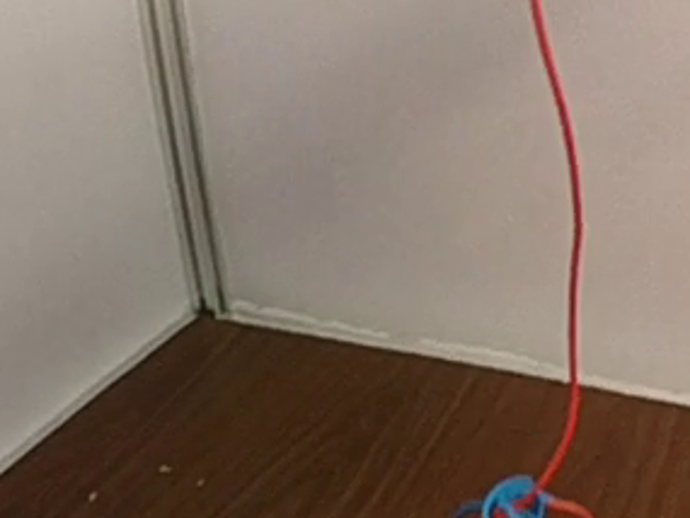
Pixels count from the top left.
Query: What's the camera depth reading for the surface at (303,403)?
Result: 65.5cm
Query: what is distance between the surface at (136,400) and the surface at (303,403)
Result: 15.1cm
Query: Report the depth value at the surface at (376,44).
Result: 68.5cm
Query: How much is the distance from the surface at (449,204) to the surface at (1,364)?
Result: 40.7cm
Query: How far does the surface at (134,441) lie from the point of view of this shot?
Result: 62.8cm
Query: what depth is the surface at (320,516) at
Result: 52.4cm
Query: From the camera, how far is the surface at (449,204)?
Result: 71.1cm
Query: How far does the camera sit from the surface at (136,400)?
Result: 68.6cm
